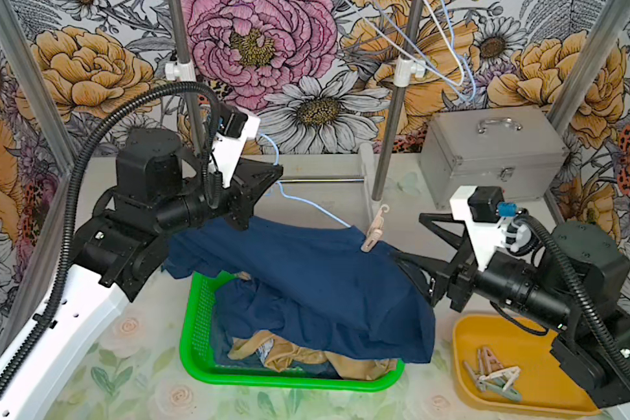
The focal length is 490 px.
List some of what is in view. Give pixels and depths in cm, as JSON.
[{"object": "tan t-shirt", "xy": [276, 356], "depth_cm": 80.4}, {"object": "pink clothespin on blue shirt", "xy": [489, 361], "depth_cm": 88.7}]
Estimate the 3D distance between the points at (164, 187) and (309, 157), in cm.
80.0
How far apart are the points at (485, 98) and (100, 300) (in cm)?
100.1
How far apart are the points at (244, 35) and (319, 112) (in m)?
0.265
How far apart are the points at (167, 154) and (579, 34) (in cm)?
95.5
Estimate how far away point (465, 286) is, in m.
0.543
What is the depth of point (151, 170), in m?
0.494
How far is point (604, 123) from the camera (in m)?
1.027
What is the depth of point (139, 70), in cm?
108.0
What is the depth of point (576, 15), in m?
0.995
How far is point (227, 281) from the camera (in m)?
0.890
